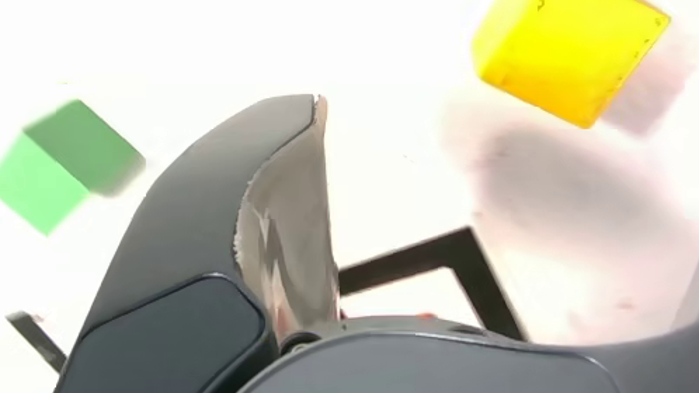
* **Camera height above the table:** 21.1 cm.
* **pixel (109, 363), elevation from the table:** 16.9 cm.
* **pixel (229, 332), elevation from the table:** 16.4 cm.
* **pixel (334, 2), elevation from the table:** 0.0 cm.
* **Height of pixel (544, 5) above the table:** 4.0 cm.
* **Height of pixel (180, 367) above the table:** 16.9 cm.
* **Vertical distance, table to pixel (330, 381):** 17.1 cm.
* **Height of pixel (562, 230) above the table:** 0.0 cm.
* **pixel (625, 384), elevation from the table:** 16.8 cm.
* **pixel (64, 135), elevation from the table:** 2.5 cm.
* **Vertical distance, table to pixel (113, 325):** 16.4 cm.
